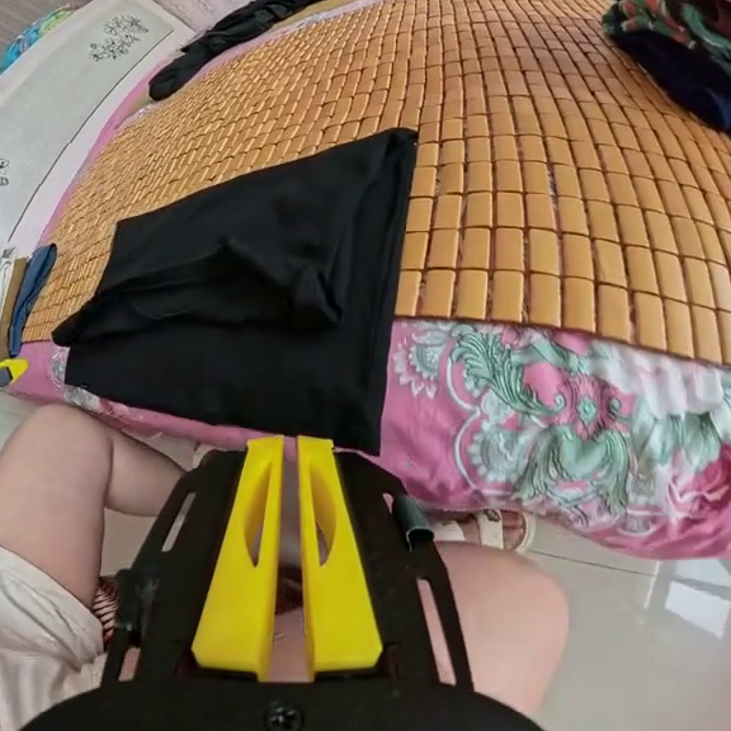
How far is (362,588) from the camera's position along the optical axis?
63 millimetres

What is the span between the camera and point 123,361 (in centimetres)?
39.6

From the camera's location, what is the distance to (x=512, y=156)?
30.3 centimetres

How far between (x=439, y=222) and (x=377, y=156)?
9.6cm

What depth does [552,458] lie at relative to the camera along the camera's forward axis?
0.220 meters

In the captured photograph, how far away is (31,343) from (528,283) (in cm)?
98.1

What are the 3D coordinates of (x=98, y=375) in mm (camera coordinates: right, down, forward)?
(-382, -3, 420)

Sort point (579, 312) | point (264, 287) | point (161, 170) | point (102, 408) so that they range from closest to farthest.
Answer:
point (579, 312)
point (264, 287)
point (102, 408)
point (161, 170)

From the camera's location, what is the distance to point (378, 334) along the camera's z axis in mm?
272

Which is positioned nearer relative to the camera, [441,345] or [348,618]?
[348,618]

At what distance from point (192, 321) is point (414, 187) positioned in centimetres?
26.5

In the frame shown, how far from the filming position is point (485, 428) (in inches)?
9.45

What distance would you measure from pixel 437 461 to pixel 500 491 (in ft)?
0.172

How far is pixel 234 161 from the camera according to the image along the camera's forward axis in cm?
48.3

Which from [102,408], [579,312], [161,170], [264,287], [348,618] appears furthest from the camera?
[161,170]

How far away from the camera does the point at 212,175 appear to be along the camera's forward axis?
491 millimetres

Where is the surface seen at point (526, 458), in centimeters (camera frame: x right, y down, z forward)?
(11.2, 5.8, 22.9)

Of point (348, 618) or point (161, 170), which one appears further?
point (161, 170)

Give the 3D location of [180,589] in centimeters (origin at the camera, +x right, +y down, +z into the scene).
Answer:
(-3.6, 4.4, 5.4)

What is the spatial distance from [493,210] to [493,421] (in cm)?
17.7

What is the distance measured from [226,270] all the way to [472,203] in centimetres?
24.1

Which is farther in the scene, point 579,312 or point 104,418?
point 104,418

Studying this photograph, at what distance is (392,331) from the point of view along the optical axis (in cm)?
28.1
